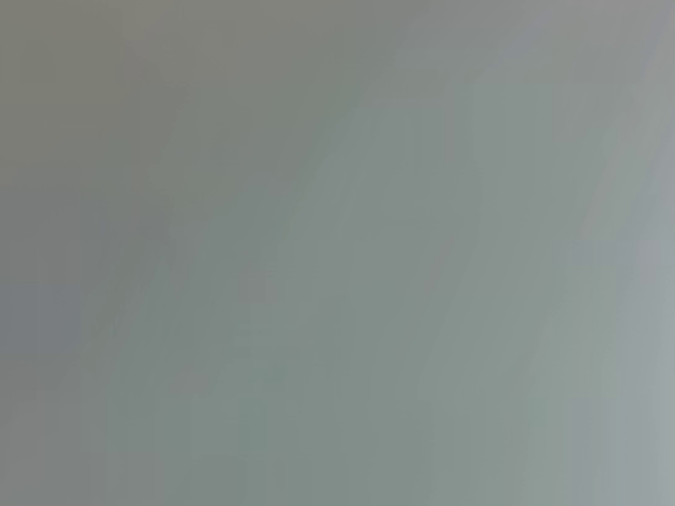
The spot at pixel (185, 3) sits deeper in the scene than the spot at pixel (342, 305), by 0.092 m.
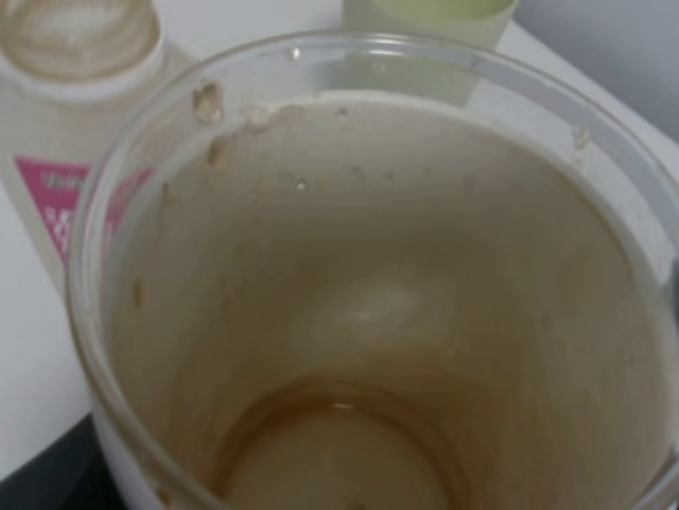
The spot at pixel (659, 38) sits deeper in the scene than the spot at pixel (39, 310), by 0.197 m.
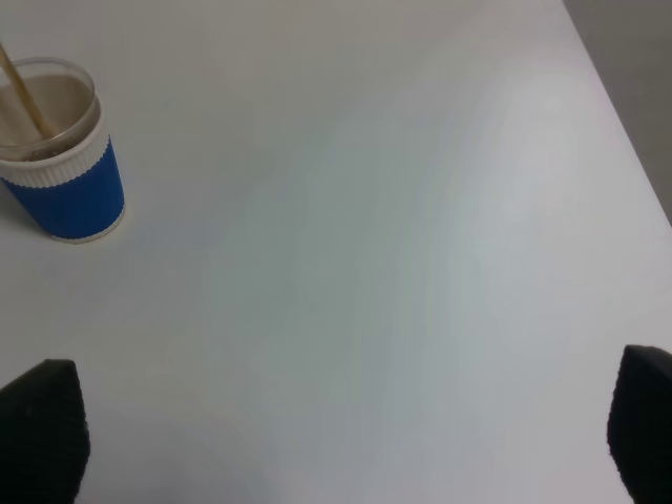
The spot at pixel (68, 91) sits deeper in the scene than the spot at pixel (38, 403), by 0.266 m.
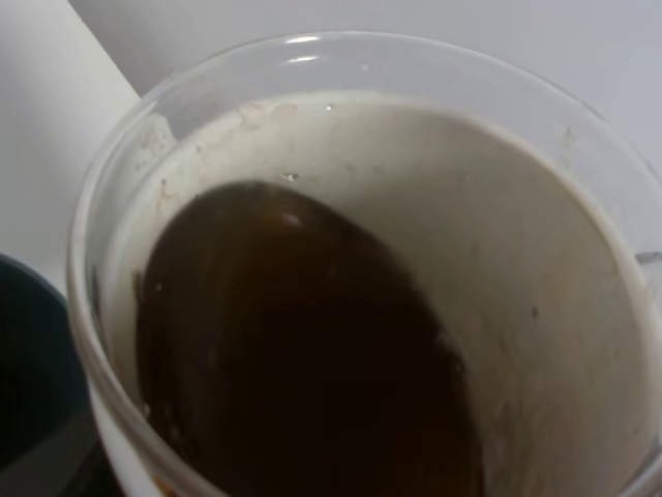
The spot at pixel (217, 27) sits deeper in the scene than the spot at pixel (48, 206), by 0.071 m.
